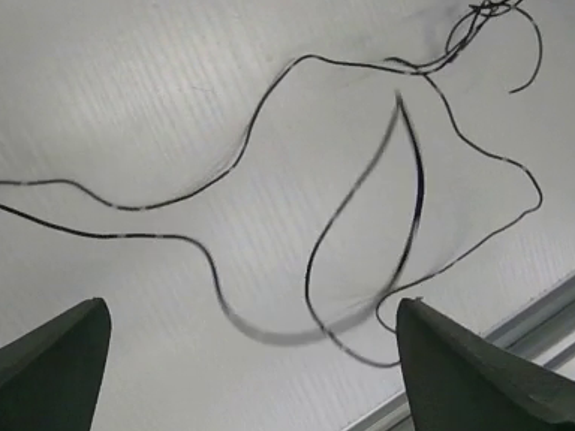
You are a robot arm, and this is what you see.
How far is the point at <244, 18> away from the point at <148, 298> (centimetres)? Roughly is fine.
14
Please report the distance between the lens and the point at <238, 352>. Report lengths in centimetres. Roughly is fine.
31
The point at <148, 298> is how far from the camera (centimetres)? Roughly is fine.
28
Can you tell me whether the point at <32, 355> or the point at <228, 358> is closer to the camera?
point at <32, 355>
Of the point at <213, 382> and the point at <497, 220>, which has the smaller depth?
point at <213, 382>
